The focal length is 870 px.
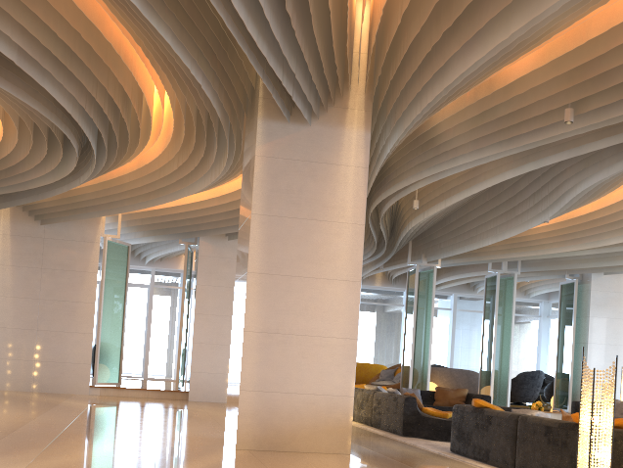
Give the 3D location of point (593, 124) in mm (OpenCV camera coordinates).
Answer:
(2860, -1096, 8976)

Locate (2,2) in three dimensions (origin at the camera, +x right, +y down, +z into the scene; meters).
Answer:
(-2.51, -1.86, 7.34)

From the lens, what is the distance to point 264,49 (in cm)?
750

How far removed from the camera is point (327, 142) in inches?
377

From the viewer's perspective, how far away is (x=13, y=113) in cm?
1150

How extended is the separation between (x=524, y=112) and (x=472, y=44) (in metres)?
2.19

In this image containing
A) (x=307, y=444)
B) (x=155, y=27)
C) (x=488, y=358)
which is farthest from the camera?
(x=488, y=358)

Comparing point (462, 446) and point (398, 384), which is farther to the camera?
point (398, 384)

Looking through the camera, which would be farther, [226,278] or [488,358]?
[488,358]

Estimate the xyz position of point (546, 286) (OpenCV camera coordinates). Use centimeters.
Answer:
(679, 151, 2504)

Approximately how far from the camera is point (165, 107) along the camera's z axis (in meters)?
13.1

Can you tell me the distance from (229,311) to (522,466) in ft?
37.1

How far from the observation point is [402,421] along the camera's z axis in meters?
11.9

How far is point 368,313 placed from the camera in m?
27.2

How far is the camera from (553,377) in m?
26.9

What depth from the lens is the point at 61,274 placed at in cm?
1841

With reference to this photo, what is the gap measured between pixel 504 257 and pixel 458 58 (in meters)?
11.6

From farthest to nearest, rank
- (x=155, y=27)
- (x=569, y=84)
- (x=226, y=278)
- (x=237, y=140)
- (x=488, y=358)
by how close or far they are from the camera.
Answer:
(x=488, y=358) > (x=226, y=278) > (x=237, y=140) > (x=569, y=84) > (x=155, y=27)

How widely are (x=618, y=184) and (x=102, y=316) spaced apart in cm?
1085

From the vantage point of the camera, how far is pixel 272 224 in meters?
9.34

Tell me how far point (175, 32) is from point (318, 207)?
2738mm

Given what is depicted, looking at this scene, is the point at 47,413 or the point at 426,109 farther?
the point at 47,413

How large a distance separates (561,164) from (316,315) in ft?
14.9
